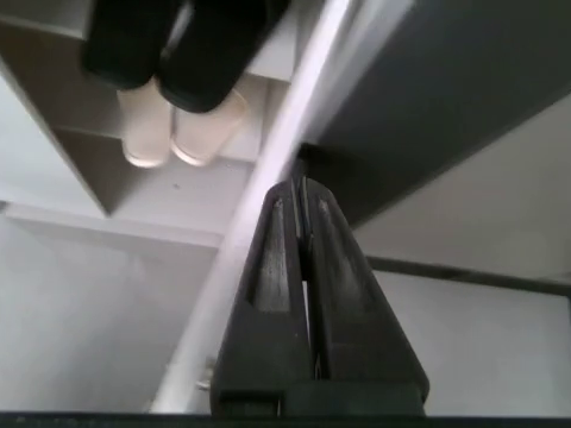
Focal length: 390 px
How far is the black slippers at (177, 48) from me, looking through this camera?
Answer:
around 0.430 m
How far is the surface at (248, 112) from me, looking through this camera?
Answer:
around 0.683 m
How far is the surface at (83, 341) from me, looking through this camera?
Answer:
around 0.906 m
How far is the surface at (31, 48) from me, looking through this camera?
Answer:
around 0.623 m
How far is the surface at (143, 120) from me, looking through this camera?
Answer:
around 0.639 m
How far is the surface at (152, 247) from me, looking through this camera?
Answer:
around 0.994 m
